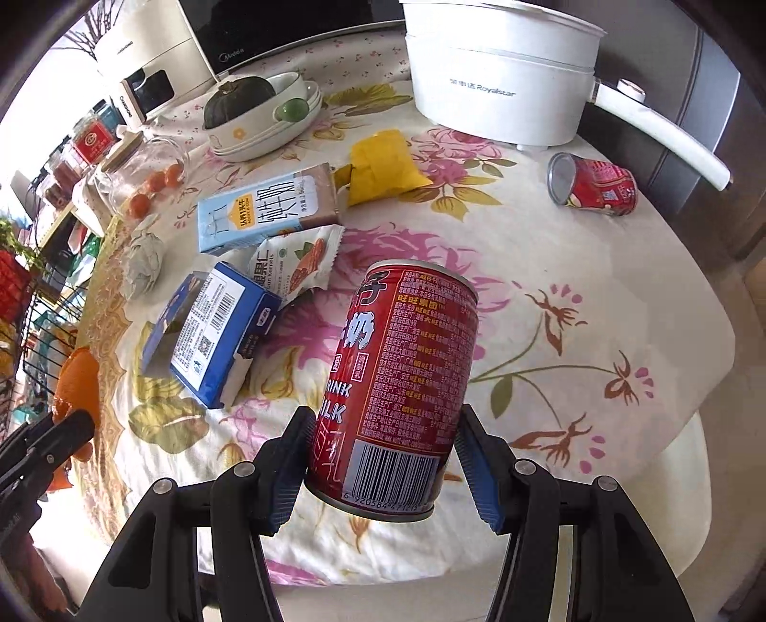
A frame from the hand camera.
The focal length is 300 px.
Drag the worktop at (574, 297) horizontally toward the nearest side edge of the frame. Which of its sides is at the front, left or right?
Right
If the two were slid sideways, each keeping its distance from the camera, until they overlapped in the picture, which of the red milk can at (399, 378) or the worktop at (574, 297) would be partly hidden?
The worktop
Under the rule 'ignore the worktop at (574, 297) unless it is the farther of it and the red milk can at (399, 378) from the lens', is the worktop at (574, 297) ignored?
No
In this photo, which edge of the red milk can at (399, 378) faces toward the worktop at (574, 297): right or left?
Right
